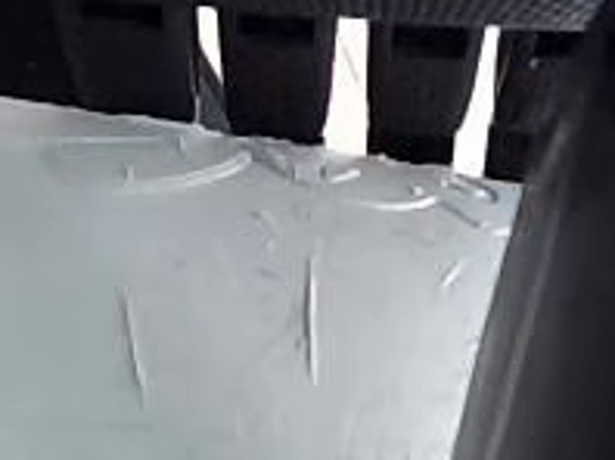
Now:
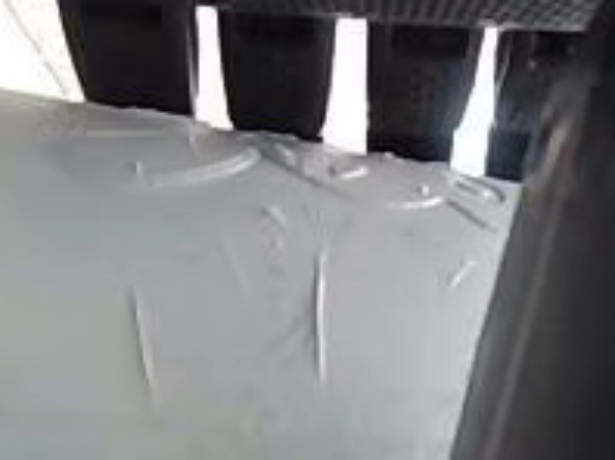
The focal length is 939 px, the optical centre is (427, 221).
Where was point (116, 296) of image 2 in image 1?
moved
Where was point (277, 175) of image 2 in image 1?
moved
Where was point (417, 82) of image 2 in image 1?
on the gripper
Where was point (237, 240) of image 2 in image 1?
moved
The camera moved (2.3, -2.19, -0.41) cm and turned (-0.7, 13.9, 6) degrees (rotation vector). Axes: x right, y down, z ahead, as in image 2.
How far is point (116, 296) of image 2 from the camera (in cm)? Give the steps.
Same point in image 1: it moved, so can't triangulate
Depth ≈ 10.0 cm
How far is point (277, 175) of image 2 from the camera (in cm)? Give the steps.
Same point in image 1: it moved, so can't triangulate
Depth ≈ 10.7 cm
